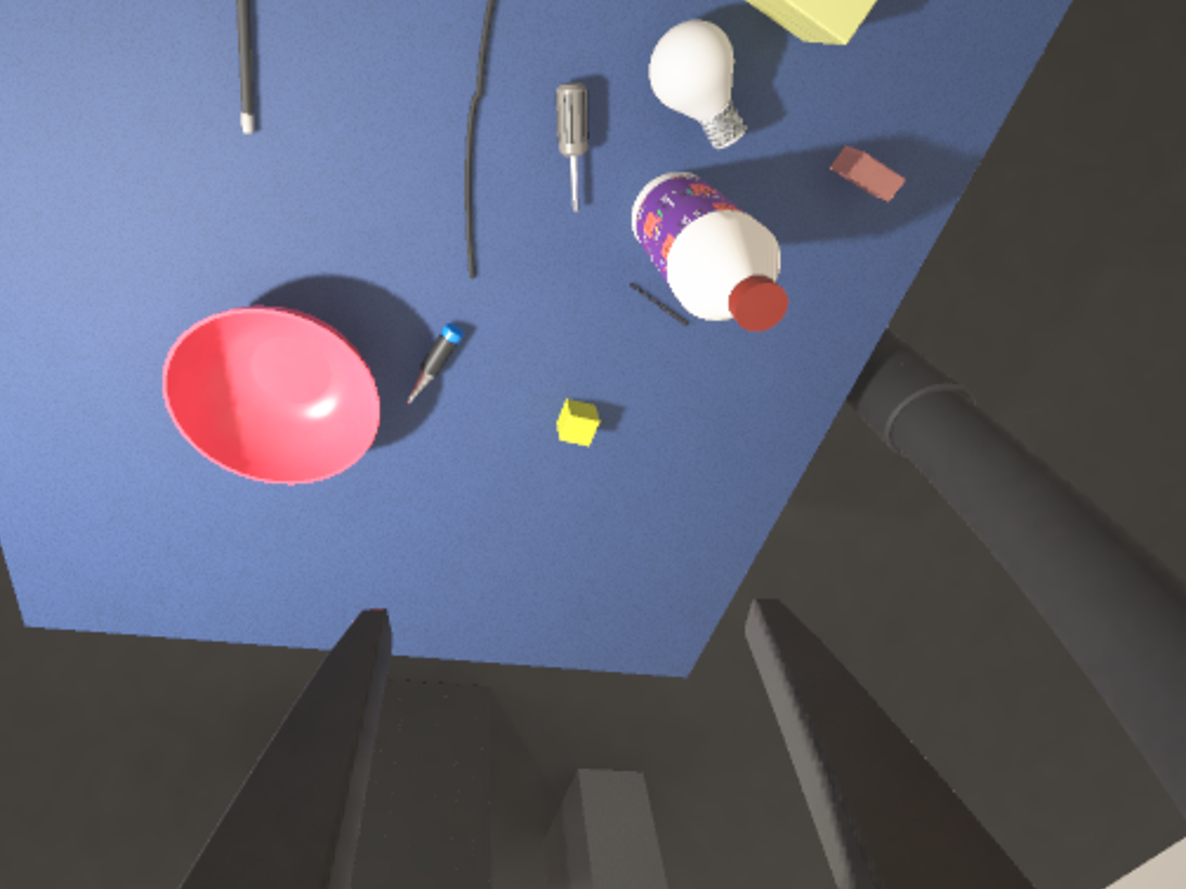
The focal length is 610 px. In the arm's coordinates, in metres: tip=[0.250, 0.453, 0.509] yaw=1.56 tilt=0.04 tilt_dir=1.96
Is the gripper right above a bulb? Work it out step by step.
Bulb: pixel (699, 78)
Where the gripper would land: (504, 174)
Gap right in the picture ≈ 0.128 m
Gap up in the picture ≈ 0.070 m
Picture right, in the arm's axes = (cos(yaw), sin(yaw)) = (cos(1.56), sin(1.56)) = (0.011, 1.000)
Picture up, in the arm's axes = (-sin(yaw), cos(yaw)) = (-1.000, 0.011)
Move = gap right × picture right + gap up × picture up = 0.128 × (0.011, 1.000) + 0.070 × (-1.000, 0.011) = (-0.069, 0.129) m
Target = tip + move = (0.250, 0.453) + (-0.069, 0.129) = (0.181, 0.582) m
Distance to move = √((-0.069)² + 0.129²) = 0.146 m
Lined up (within 0.02 m)? 0.146 ≥ 0.02, so no
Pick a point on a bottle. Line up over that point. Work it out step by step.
Bottle: pixel (710, 251)
Where the gripper would land: (504, 174)
Gap right in the picture ≈ 0.120 m
Gap up in the picture ≈ -0.017 m
Picture right, in the arm's axes = (cos(yaw), sin(yaw)) = (cos(1.56), sin(1.56)) = (0.011, 1.000)
Picture up, in the arm's axes = (-sin(yaw), cos(yaw)) = (-1.000, 0.011)
Move = gap right × picture right + gap up × picture up = 0.120 × (0.011, 1.000) + (-0.017) × (-1.000, 0.011) = (0.018, 0.120) m
Target = tip + move = (0.250, 0.453) + (0.018, 0.120) = (0.268, 0.573) m
Distance to move = √(0.018² + 0.120²) = 0.121 m
Lined up before the move (within 0.02 m)? 0.121 ≥ 0.02, so no
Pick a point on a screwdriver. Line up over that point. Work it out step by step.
Screwdriver: pixel (571, 128)
Where the gripper would land: (504, 174)
Gap right in the picture ≈ 0.049 m
Gap up in the picture ≈ 0.037 m
Picture right, in the arm's axes = (cos(yaw), sin(yaw)) = (cos(1.56), sin(1.56)) = (0.011, 1.000)
Picture up, in the arm's axes = (-sin(yaw), cos(yaw)) = (-1.000, 0.011)
Move = gap right × picture right + gap up × picture up = 0.049 × (0.011, 1.000) + 0.037 × (-1.000, 0.011) = (-0.036, 0.049) m
Target = tip + move = (0.250, 0.453) + (-0.036, 0.049) = (0.214, 0.502) m
Distance to move = √((-0.036)² + 0.049²) = 0.061 m
Lined up before the move (within 0.02 m)? 0.061 ≥ 0.02, so no
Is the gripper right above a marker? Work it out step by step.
Marker: pixel (437, 357)
Where the gripper would land: (504, 174)
Gap right in the picture ≈ -0.064 m
Gap up in the picture ≈ -0.152 m
Picture right, in the arm's axes = (cos(yaw), sin(yaw)) = (cos(1.56), sin(1.56)) = (0.011, 1.000)
Picture up, in the arm's axes = (-sin(yaw), cos(yaw)) = (-1.000, 0.011)
Move = gap right × picture right + gap up × picture up = -0.064 × (0.011, 1.000) + (-0.152) × (-1.000, 0.011) = (0.151, -0.066) m
Target = tip + move = (0.250, 0.453) + (0.151, -0.066) = (0.401, 0.387) m
Distance to move = √(0.151² + (-0.066)²) = 0.165 m
Lined up (within 0.02 m)? 0.165 ≥ 0.02, so no
